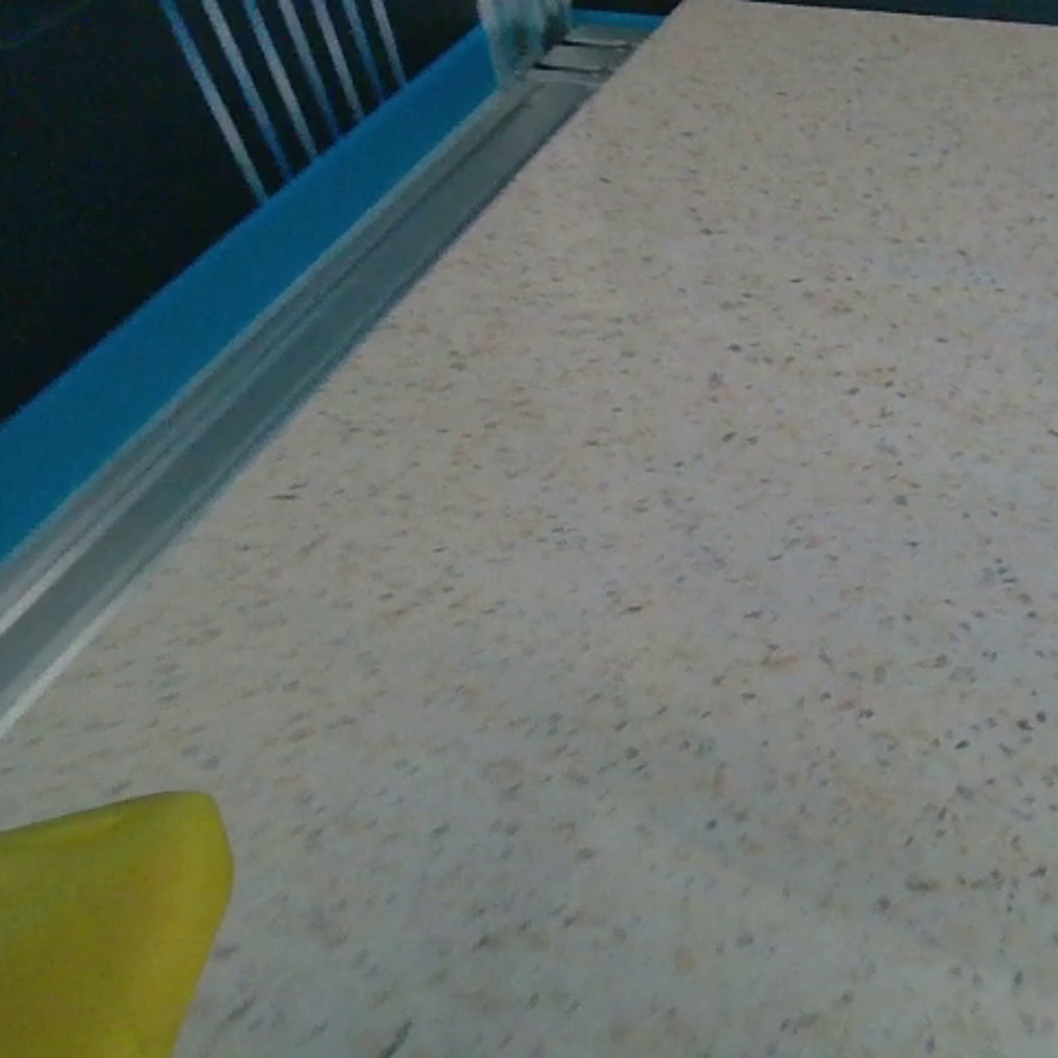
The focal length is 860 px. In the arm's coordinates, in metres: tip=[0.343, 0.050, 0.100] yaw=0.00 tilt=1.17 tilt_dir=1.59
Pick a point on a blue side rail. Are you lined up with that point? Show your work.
Blue side rail: pixel (173, 364)
Going straight down, the gripper lands at: (674, 1012)
Error right in the image ≈ -0.194 m
Error up in the image ≈ 0.231 m
Image right, in the arm's axes = (cos(yaw), sin(yaw)) = (cos(0.00), sin(0.00)) = (1.000, 0.000)
Image up, in the arm's axes = (-sin(yaw), cos(yaw)) = (0.000, 1.000)
Move = error right × image right + error up × image up = -0.194 × (1.000, 0.000) + 0.231 × (0.000, 1.000) = (-0.194, 0.231) m
Goal = tip + move = (0.343, 0.050) + (-0.194, 0.231) = (0.149, 0.281) m
Length of the move = √((-0.194)² + 0.231²) = 0.302 m
Lined up (within 0.02 m)? 0.302 ≥ 0.02, so no
